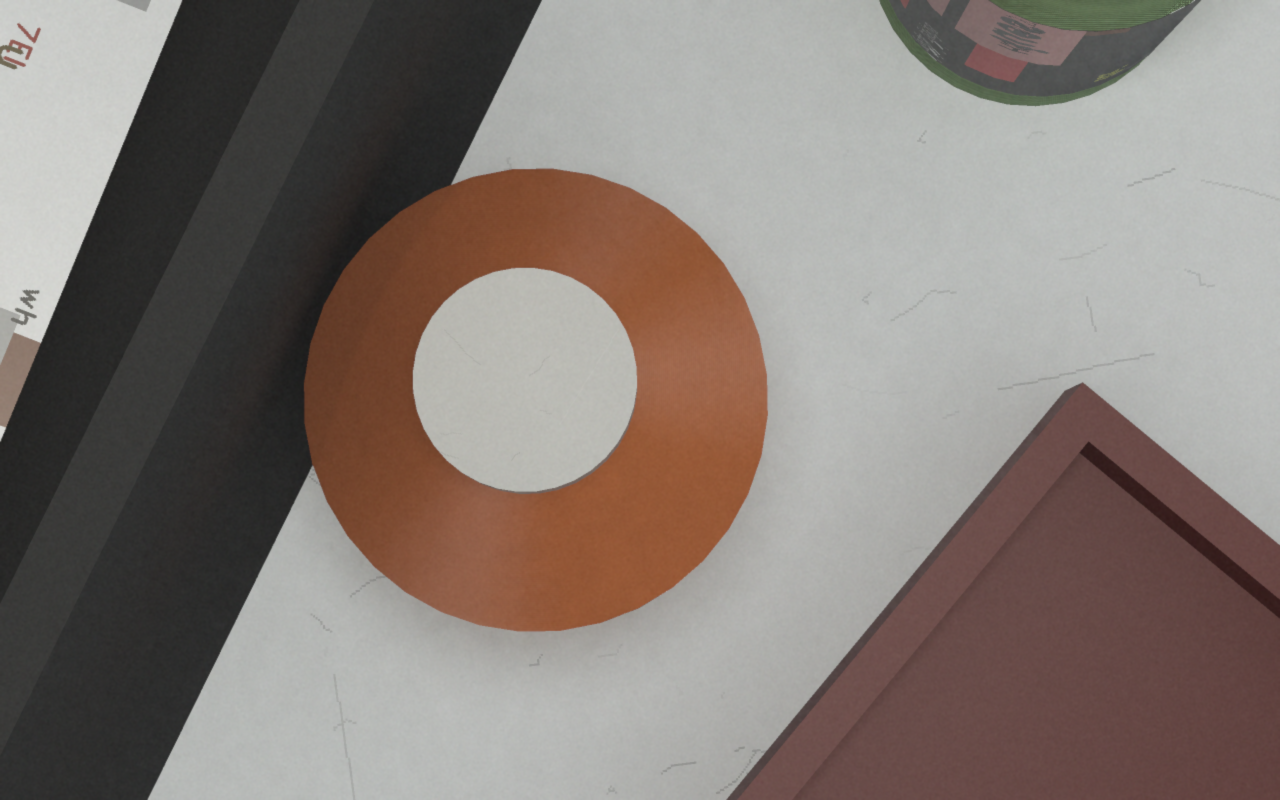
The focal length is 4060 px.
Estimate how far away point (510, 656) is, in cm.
72.6
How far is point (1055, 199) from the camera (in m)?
0.730
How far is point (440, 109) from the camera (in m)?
0.651
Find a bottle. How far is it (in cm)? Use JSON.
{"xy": [535, 400], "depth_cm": 54.2}
